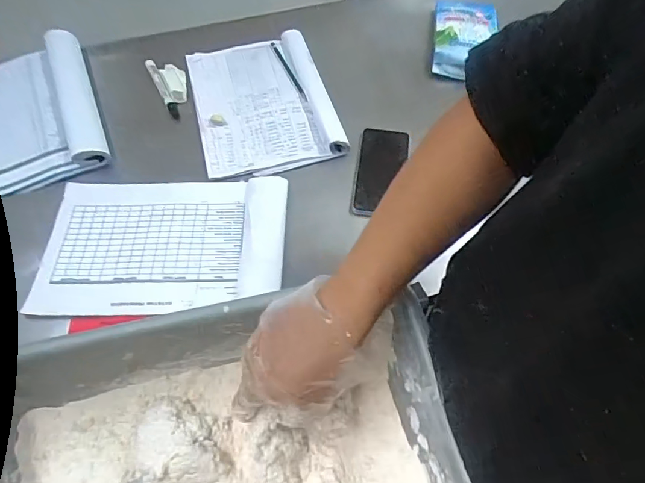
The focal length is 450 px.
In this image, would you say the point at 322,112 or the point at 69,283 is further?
the point at 322,112

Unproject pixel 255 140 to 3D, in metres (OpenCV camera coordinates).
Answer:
(-0.108, -0.165, 0.732)

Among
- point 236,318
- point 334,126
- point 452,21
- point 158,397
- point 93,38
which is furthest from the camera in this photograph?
point 93,38

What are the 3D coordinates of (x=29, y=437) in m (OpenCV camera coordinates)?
(-0.323, 0.216, 0.496)

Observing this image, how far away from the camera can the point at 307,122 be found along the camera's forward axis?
0.75 meters

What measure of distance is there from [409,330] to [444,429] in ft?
0.29

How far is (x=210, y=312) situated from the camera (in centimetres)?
42.0

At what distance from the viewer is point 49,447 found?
496mm

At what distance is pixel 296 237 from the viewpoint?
63.4cm

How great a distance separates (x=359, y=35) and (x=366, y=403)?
0.70 m

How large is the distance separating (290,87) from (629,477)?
2.331ft

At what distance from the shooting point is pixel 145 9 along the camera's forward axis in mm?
986

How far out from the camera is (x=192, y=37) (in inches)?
36.97

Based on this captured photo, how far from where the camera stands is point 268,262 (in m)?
0.61

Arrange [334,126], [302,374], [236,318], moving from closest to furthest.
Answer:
[302,374], [236,318], [334,126]

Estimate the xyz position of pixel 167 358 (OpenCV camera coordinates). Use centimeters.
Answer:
(-16.2, 12.2, 47.0)

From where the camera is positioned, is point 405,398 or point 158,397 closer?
point 405,398

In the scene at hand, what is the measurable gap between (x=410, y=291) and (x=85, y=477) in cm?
40.1

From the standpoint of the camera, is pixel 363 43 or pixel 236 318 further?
pixel 363 43

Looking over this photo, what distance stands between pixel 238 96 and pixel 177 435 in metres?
0.56

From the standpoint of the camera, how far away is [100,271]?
61.4 centimetres

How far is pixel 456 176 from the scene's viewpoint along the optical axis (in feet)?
1.20

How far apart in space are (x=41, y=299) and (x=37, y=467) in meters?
0.20
